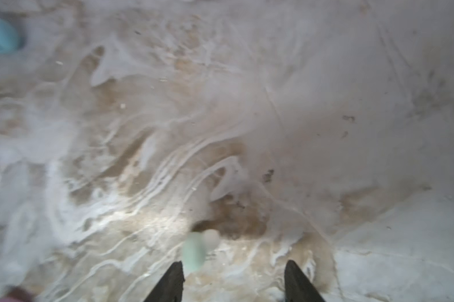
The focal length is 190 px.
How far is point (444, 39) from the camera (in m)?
0.111
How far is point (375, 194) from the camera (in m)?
0.124
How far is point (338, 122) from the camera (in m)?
0.117
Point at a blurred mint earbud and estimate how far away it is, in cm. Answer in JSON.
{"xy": [193, 254], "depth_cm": 12.5}
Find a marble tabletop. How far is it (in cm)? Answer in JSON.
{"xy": [381, 140], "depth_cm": 11.9}
